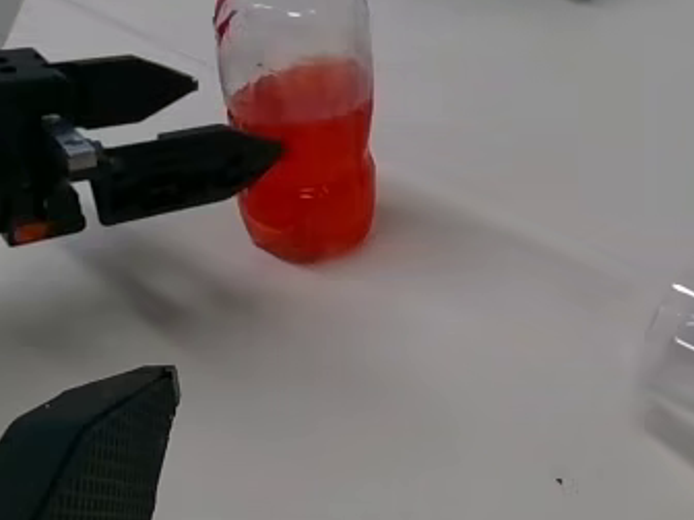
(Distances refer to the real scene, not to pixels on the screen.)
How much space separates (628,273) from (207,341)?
0.593 ft

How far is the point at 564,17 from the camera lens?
23.69 inches

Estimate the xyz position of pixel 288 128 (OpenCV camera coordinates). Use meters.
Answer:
(-0.023, -0.051, 0.323)

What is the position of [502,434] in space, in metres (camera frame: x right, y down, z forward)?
(0.055, 0.061, 0.279)

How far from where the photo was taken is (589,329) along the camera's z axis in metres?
0.321

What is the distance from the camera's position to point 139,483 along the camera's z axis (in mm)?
89

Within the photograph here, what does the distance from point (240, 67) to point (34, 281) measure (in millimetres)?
133

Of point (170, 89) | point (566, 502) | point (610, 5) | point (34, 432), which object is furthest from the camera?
point (610, 5)

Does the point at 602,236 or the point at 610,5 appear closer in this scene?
the point at 602,236

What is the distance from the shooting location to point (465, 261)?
36.2 cm

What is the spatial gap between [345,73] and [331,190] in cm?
5.0

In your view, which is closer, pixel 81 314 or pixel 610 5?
pixel 81 314

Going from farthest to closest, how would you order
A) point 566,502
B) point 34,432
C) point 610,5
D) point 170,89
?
point 610,5, point 170,89, point 566,502, point 34,432

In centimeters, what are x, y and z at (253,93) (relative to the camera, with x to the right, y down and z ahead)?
(-3.5, -6.3, 31.7)

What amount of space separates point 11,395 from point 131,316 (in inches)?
2.25

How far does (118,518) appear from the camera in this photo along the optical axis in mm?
81

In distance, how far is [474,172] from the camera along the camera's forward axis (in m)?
0.423

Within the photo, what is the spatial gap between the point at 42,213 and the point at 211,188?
61mm

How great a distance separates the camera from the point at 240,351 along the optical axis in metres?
0.317

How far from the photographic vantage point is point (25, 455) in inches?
2.83

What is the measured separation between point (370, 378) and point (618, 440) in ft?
0.299

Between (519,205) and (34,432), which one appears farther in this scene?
(519,205)

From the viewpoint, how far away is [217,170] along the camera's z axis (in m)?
0.307
